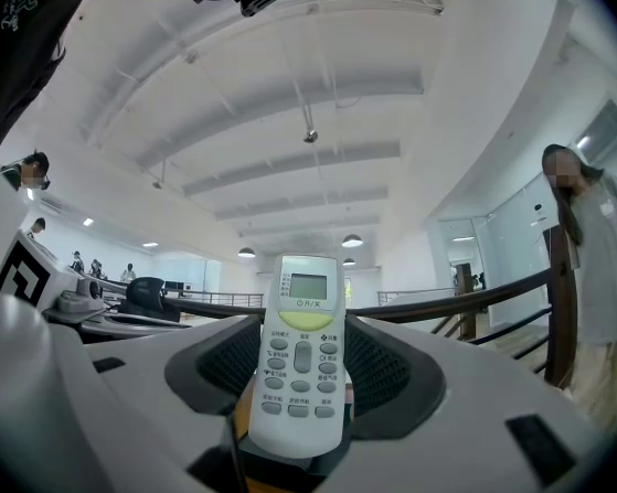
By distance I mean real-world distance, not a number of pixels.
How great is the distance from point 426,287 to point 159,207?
7340 millimetres

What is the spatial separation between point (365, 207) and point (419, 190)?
255.8 cm

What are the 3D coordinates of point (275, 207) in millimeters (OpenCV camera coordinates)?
(-1022, -1193, 5021)

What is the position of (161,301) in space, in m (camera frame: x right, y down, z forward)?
(-0.750, 0.298, 0.674)

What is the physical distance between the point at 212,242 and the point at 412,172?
6180mm

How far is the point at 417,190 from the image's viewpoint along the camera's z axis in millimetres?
2681

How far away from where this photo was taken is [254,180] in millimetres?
3863

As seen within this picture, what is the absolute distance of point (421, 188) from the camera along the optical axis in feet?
8.36

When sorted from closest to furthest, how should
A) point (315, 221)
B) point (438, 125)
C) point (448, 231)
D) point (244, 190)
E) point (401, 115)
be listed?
point (438, 125)
point (401, 115)
point (448, 231)
point (244, 190)
point (315, 221)

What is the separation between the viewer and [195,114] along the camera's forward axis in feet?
6.56

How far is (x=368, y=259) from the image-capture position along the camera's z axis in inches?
266.92

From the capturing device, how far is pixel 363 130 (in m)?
2.67

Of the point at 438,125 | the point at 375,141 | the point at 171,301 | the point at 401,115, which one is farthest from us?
the point at 375,141

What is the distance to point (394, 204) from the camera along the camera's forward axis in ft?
13.25

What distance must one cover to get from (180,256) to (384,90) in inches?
321.17

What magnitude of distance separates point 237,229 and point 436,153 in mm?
6398

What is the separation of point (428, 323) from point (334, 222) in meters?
4.57

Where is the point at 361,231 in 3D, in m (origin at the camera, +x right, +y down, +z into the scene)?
(2.040, -0.580, 6.286)

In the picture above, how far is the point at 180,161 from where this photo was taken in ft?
9.78

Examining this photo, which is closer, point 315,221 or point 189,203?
point 189,203

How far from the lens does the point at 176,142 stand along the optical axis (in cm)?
242.5

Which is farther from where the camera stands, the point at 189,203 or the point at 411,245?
the point at 189,203

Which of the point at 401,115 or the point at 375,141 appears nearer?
the point at 401,115
